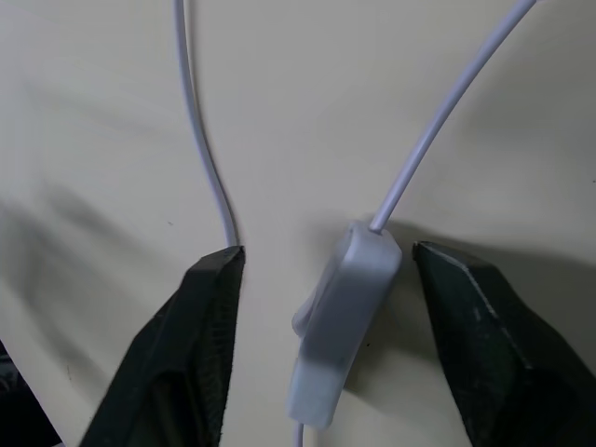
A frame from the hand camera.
If I'm looking through this camera, how far away is the surface at column 192, row 295? In mm, please. Just the number.
72
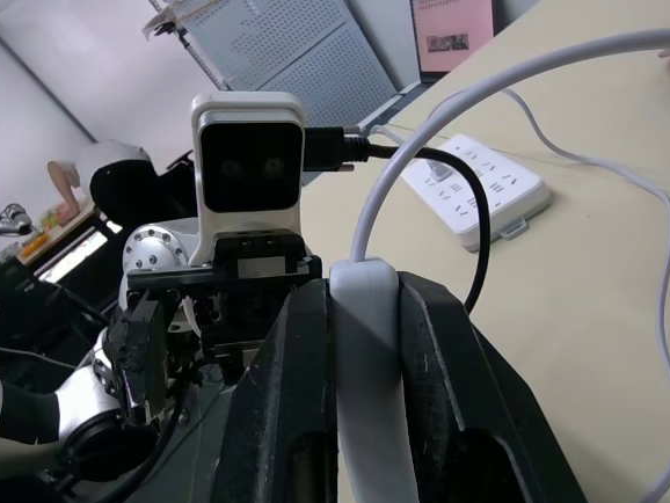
If I'm looking through this camera, how far away is the surface at column 223, row 162? In mm, please. Just the number.
168
